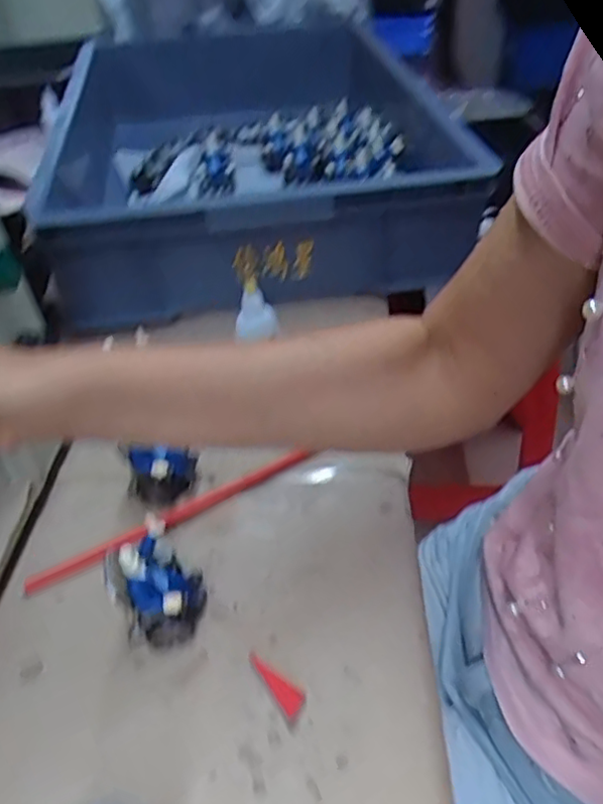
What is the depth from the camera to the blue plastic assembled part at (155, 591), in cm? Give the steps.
Edge pixels: (117, 549), (191, 638)
Actual size parallel to the image plane ≈ 6.7 cm
Apparent size = √((191 − 117)² + (638 − 549)²) = 116 px
Focal length ≈ 640 px
Distance from the camera = focal length × actual size / apparent size = 640 × 6.7 / 116 = 37.0 cm
